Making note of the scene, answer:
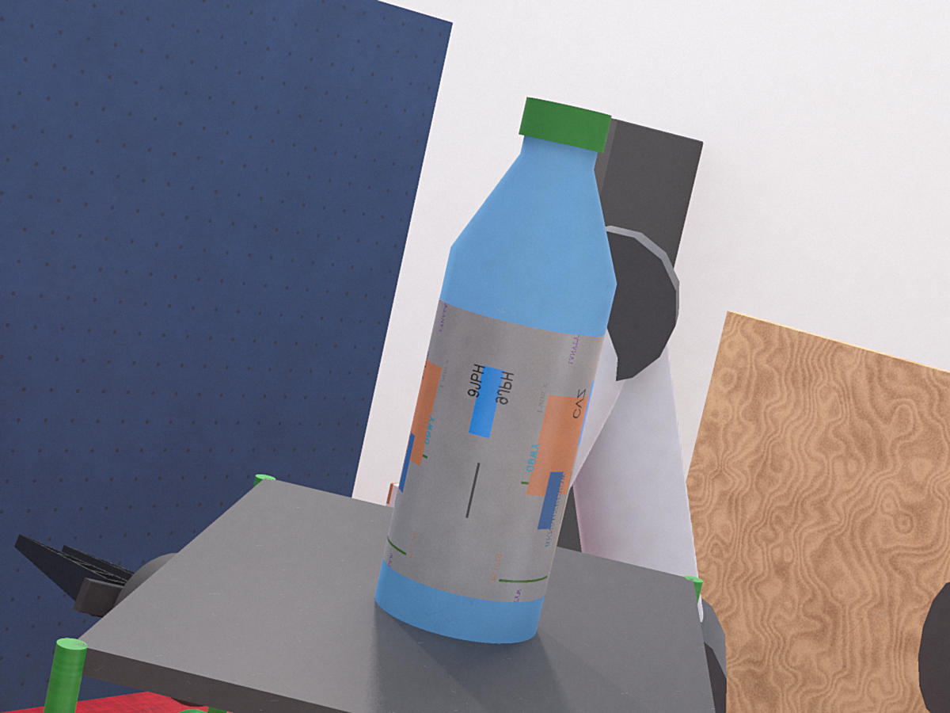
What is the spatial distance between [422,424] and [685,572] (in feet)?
1.388

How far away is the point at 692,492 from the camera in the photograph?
172.5 cm

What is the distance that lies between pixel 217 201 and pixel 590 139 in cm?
102.3

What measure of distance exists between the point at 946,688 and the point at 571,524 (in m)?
2.992

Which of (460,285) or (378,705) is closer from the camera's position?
(378,705)

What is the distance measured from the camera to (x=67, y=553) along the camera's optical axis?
1025mm

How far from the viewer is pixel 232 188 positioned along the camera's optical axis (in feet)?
5.039

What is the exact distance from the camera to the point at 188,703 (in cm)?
89.4

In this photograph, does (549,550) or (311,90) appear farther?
(311,90)

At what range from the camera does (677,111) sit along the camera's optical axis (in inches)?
161.39

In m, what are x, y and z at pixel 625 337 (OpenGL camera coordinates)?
(0.084, 0.010, -0.905)

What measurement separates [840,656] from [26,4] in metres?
0.974

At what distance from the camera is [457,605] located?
1.803 feet

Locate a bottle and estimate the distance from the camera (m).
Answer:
(505, 392), 0.540 m

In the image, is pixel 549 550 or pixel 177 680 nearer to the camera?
pixel 177 680

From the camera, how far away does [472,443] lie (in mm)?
543

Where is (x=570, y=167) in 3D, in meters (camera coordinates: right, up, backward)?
(0.032, 0.064, -0.546)

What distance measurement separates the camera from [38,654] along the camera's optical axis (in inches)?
59.28
